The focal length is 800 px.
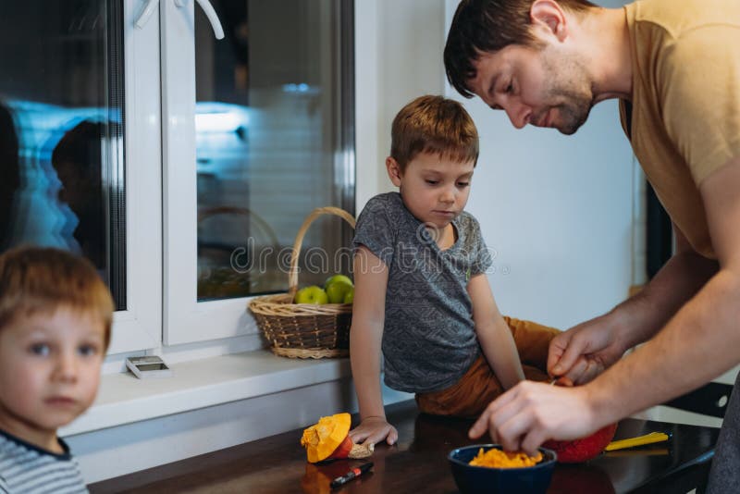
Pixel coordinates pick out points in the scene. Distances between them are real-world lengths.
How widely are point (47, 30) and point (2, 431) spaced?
0.88 m

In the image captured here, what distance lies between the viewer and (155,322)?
159 cm

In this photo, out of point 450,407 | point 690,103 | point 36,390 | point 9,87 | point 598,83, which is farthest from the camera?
point 450,407

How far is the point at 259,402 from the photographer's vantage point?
1.57 metres

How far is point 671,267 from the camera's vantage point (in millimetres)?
1392

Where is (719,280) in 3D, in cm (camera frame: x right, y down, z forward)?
(41, 4, 93)

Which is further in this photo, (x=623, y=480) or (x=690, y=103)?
(x=623, y=480)

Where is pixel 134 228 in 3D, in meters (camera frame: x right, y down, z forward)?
(-0.45, -0.03, 1.54)

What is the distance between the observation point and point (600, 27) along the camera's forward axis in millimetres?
1169

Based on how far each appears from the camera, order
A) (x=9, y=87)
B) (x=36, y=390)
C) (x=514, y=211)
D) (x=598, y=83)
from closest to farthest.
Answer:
1. (x=36, y=390)
2. (x=598, y=83)
3. (x=9, y=87)
4. (x=514, y=211)

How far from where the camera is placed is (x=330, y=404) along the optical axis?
171cm

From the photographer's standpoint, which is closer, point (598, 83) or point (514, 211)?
point (598, 83)

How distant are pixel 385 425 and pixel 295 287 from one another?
1.39ft

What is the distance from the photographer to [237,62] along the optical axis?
1.78 meters

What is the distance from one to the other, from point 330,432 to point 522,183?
1240 mm

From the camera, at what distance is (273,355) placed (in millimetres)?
1720

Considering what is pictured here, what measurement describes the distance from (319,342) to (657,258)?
1658mm

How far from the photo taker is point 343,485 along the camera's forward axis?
1.20 m

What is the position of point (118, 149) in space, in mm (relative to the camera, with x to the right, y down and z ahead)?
(-482, -187, 1534)

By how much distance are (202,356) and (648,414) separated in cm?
155

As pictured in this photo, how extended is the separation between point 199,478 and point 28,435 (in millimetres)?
460

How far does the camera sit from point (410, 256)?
64.6 inches

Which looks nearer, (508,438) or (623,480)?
(508,438)
